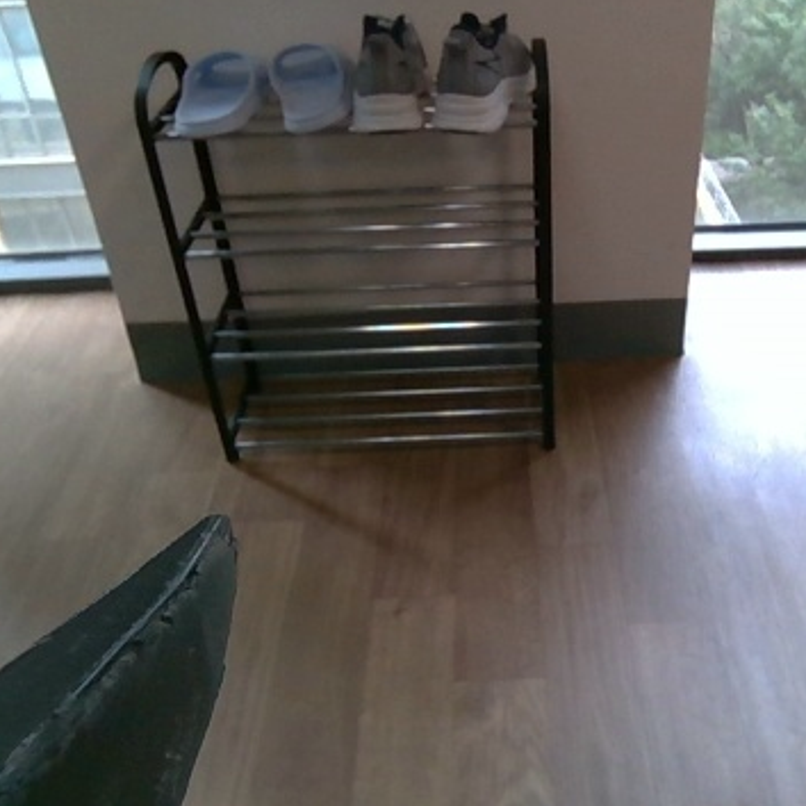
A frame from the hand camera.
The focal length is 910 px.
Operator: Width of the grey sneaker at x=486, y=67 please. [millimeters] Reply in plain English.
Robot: The width of the grey sneaker at x=486, y=67 is 122 millimeters.
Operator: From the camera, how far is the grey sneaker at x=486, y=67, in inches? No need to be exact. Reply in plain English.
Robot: Looking through the camera, the grey sneaker at x=486, y=67 is about 44 inches away.
